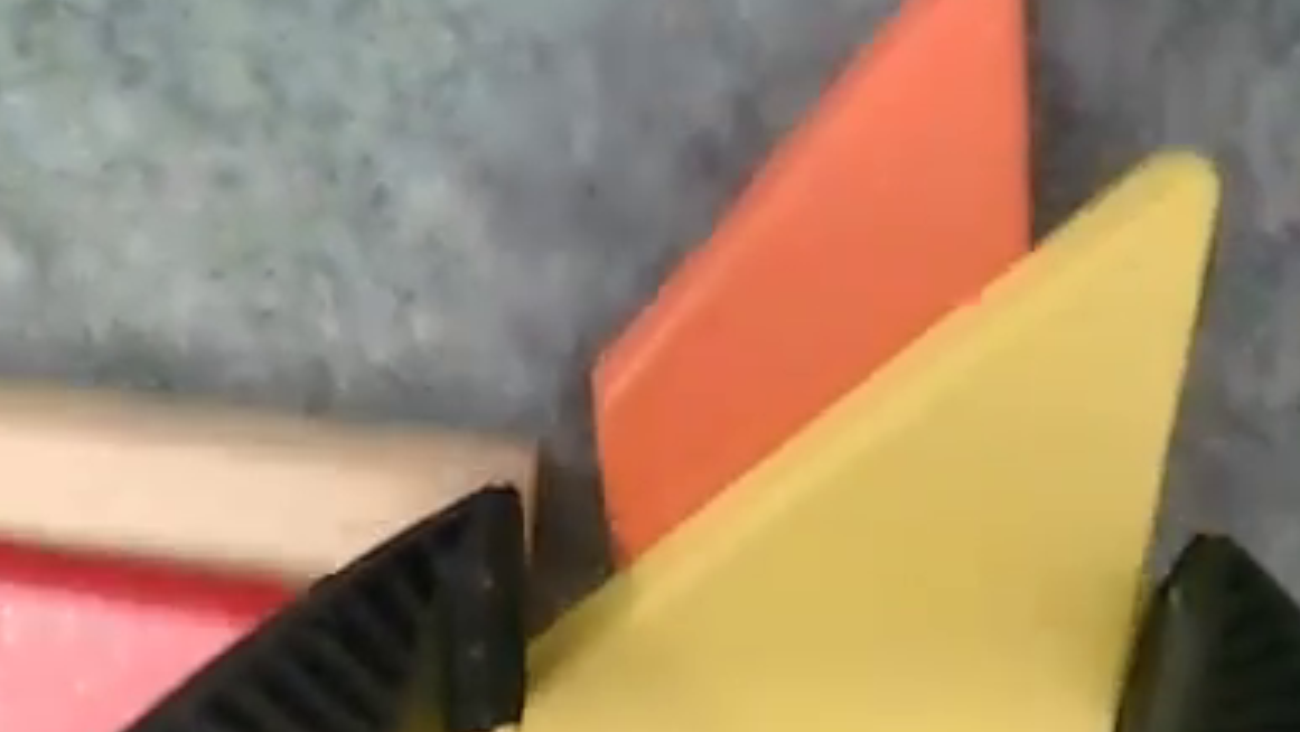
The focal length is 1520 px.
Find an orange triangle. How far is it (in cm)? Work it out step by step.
Pixel: (885, 213)
Edge pixels: (616, 532), (1023, 58)
Span in pixels = sqrt((1023 - 616)^2 + (532 - 58)^2) = 625 px
Actual span ≈ 4.9 cm
Distance = focal length * actual span / span in pixels = 1520 * 4.9 / 625 = 11.9 cm
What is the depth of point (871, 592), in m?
0.116
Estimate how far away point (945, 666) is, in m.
0.118
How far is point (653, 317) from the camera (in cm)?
12.5
